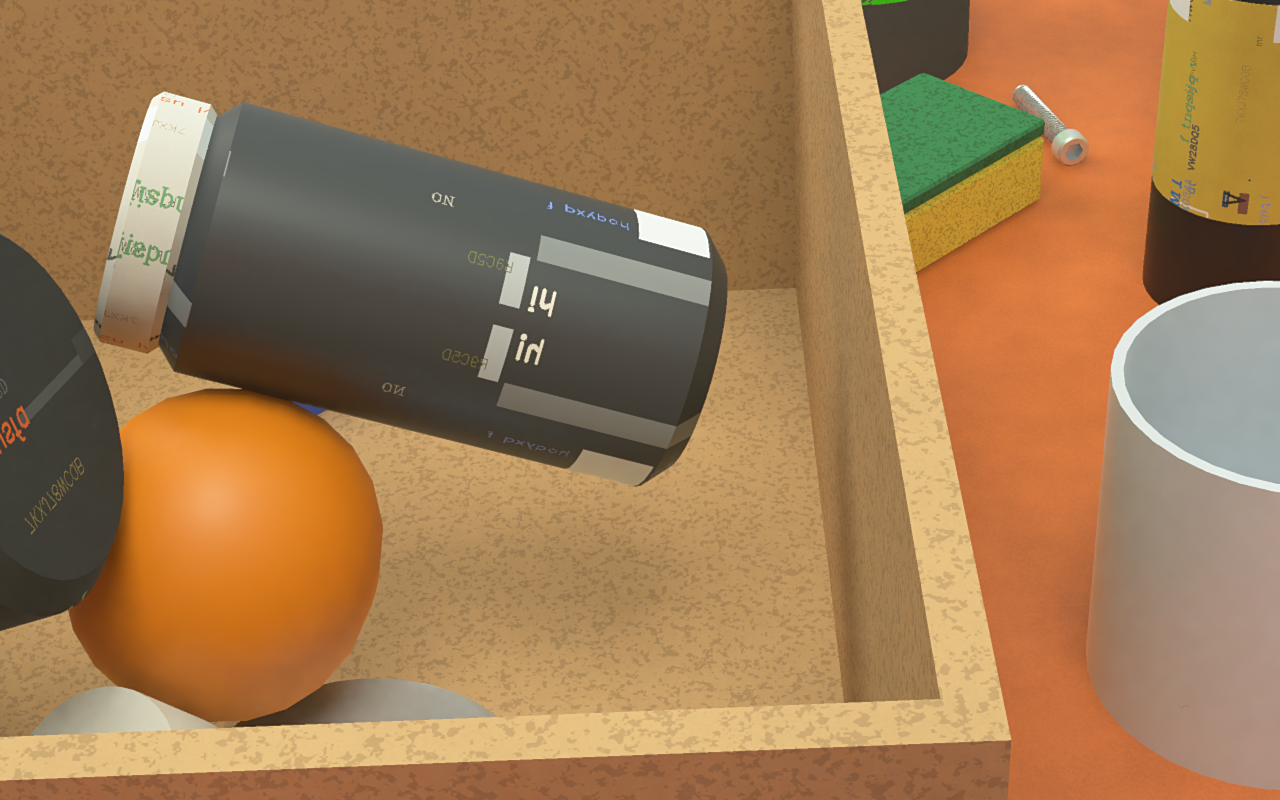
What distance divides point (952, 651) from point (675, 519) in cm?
30.2

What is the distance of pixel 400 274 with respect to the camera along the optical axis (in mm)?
484

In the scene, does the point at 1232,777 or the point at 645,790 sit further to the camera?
the point at 1232,777

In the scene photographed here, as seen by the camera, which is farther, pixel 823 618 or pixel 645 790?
pixel 823 618

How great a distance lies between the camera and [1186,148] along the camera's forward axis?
67.7cm

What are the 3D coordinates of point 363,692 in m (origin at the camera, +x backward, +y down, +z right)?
(-0.526, 0.072, -0.068)

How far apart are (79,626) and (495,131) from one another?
259 mm

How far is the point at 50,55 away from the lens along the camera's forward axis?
681 millimetres

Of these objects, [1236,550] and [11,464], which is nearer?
[11,464]

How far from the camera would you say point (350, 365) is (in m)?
0.490

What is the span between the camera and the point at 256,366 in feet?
1.615

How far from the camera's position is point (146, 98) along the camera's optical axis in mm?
690

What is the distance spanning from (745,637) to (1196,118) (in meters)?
0.225

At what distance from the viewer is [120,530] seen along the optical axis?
0.480m

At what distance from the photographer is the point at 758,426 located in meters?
0.667

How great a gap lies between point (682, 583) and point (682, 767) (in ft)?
0.947

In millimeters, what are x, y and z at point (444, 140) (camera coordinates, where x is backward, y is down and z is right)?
(-699, -84, -63)
